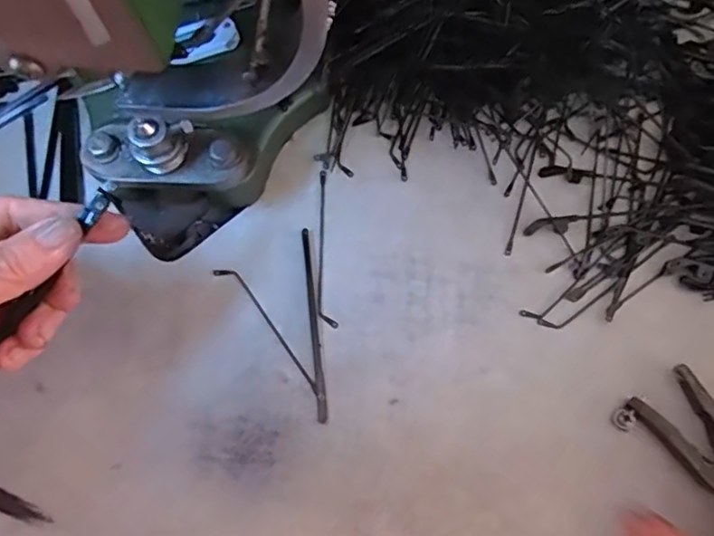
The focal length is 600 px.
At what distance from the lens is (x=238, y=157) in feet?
0.955

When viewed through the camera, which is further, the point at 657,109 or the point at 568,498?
the point at 657,109

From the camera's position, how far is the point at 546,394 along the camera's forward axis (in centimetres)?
29.2

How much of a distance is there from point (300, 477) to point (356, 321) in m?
0.079

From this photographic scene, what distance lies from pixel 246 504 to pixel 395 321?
11.2 cm

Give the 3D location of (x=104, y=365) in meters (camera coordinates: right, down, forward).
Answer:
(-0.126, 0.049, 0.299)

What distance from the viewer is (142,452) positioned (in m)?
0.286

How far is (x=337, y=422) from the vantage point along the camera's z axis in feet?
0.951

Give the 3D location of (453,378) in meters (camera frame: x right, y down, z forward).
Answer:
(0.048, 0.054, 0.294)

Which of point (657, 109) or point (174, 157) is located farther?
point (657, 109)

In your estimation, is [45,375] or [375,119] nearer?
[45,375]

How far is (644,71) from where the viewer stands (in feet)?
1.124

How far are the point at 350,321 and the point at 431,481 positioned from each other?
0.085 meters

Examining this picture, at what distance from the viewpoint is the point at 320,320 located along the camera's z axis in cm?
30.4

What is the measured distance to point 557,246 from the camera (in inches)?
12.30

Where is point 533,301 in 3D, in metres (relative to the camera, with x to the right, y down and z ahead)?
(0.090, 0.017, 0.305)

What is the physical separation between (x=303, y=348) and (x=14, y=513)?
0.155 m

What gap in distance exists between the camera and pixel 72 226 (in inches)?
9.19

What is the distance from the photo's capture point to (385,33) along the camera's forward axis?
0.296 meters

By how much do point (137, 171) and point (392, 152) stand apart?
13.4 cm

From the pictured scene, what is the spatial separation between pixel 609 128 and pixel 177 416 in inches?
10.81
